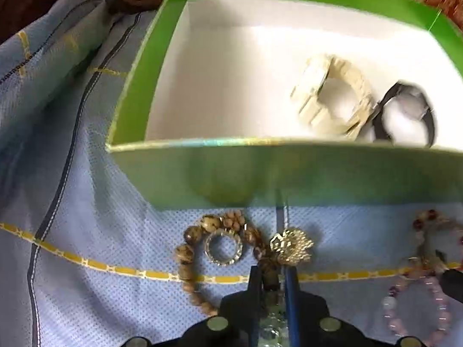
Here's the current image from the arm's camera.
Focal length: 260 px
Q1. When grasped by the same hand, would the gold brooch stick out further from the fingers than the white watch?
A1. No

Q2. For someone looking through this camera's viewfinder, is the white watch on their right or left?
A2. Right

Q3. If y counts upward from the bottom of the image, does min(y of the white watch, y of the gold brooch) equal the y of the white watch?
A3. No

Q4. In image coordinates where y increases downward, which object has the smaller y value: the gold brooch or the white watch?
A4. The white watch

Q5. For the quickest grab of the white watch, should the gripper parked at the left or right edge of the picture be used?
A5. Right

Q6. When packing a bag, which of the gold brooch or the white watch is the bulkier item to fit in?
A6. The white watch

